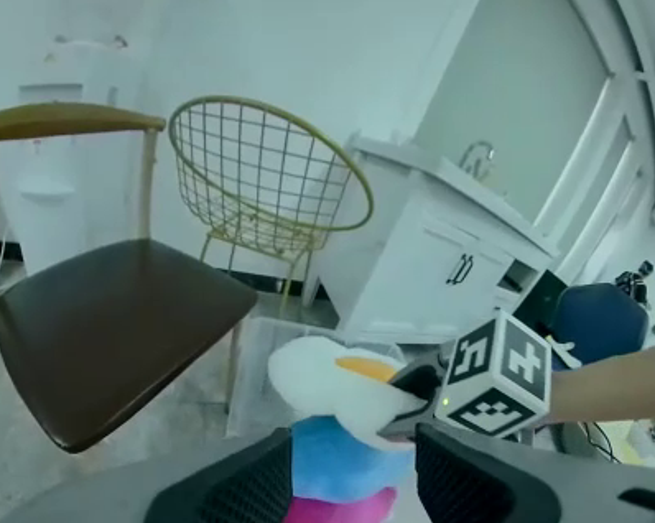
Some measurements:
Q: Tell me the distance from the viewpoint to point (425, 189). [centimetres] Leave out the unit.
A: 62.1
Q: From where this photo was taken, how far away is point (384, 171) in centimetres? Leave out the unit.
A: 77.2
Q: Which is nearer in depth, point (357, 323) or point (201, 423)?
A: point (201, 423)
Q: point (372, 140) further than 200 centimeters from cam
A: Nope.
